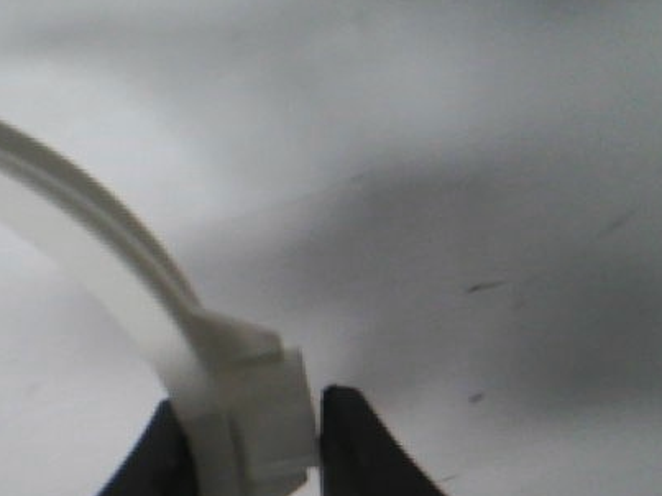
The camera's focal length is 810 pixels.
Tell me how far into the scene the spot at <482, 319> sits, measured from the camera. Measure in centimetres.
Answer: 18.9 centimetres
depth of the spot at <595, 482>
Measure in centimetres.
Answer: 20.2 centimetres
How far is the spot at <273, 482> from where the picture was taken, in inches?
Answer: 4.4 inches
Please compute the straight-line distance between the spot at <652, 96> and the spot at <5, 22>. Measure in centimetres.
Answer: 13.7 centimetres
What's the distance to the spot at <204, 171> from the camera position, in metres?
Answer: 0.177 metres
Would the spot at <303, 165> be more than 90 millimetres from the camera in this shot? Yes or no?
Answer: Yes
